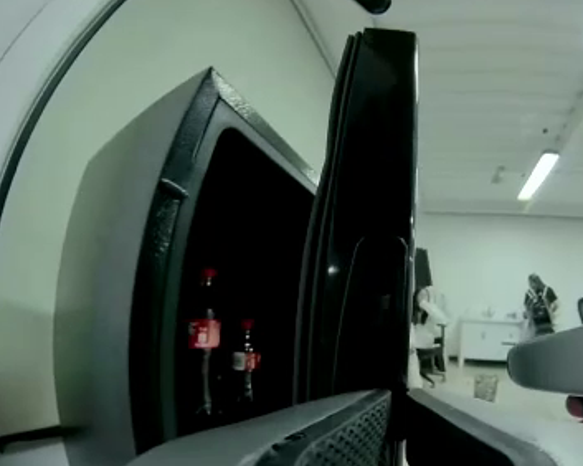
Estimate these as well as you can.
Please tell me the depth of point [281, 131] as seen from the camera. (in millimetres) 1454 millimetres, roughly.
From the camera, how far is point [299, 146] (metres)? The camera is 1.629 metres from point [299, 146].
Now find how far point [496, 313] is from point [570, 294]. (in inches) Approximately 52.6 inches.
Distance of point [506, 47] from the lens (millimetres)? Looks like 1323 millimetres.
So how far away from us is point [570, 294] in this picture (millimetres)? 2105 millimetres.
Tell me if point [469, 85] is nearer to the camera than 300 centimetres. Yes.
